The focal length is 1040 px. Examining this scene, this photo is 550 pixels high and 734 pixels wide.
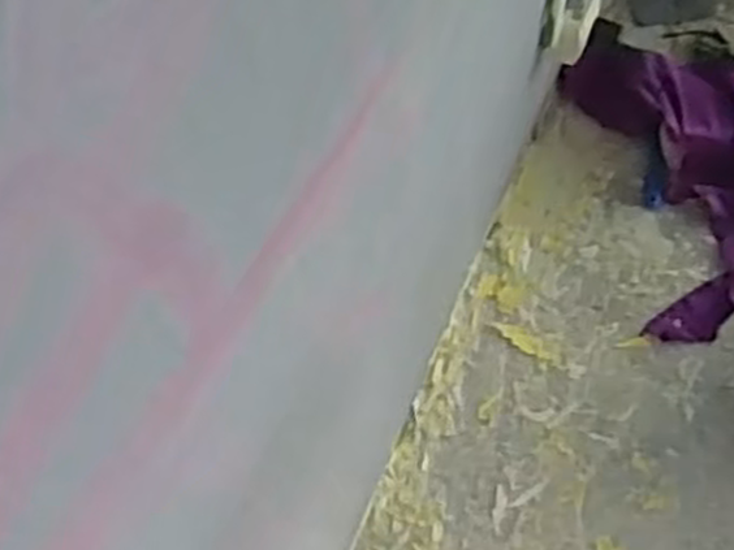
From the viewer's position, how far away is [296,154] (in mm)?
640

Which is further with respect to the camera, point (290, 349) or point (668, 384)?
point (668, 384)

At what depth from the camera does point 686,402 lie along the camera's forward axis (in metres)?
1.472

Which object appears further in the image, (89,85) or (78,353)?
(78,353)

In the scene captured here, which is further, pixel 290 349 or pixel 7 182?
pixel 290 349

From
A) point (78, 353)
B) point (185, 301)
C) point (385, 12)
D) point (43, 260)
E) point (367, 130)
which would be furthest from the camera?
point (367, 130)

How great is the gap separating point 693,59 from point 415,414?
708 millimetres

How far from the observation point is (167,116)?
0.468 m

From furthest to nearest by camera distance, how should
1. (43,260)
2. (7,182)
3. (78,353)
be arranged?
(78,353) → (43,260) → (7,182)

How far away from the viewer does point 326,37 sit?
2.001 ft

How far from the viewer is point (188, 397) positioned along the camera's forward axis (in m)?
0.617

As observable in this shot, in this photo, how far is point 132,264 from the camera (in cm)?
48.9

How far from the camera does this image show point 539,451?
4.774ft

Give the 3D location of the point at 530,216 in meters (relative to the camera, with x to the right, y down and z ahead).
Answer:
(0.248, -0.089, 1.573)

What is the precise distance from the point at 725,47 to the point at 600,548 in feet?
2.580

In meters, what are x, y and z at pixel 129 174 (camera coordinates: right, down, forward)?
(-0.103, -0.043, 0.456)

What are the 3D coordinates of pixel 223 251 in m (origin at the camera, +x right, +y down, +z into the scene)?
(-0.080, -0.013, 0.585)

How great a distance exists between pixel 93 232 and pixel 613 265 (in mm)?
1207

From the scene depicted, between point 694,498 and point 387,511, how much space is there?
431 mm

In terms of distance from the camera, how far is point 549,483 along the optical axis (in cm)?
143.8

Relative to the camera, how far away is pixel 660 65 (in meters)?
1.615

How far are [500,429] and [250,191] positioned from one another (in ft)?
3.143

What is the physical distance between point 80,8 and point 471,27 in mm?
589
